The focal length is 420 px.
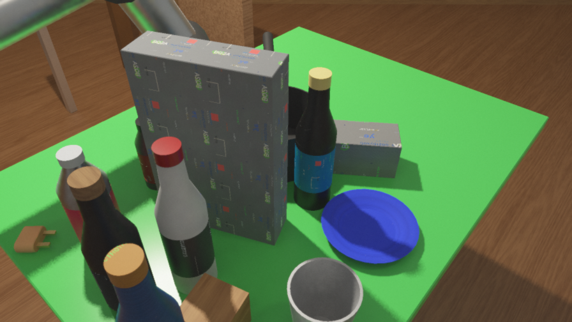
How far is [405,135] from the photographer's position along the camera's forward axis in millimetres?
832

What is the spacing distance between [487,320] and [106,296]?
4.115ft

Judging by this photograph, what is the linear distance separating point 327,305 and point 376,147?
0.929 feet

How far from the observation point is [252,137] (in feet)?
1.656

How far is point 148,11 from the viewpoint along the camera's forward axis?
701mm

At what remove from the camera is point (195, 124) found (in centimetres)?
52.2

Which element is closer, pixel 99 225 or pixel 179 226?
pixel 99 225

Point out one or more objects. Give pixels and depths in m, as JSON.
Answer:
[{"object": "charger", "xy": [32, 239], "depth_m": 0.609}, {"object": "box", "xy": [367, 149], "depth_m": 0.703}, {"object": "bottle", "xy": [315, 145], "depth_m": 0.593}]

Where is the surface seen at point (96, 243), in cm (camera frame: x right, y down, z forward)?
(-19.2, 8.4, 42.9)

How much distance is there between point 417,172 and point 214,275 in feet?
1.307

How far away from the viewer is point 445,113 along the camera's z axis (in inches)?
35.12

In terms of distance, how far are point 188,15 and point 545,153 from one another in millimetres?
2051

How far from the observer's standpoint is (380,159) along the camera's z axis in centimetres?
71.4

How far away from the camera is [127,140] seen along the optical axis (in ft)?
2.664

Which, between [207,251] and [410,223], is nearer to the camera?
[207,251]

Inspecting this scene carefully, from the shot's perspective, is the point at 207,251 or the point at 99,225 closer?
the point at 99,225

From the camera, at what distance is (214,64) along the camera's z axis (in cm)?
46.1

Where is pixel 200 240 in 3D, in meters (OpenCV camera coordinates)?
(-0.102, 0.094, 0.504)
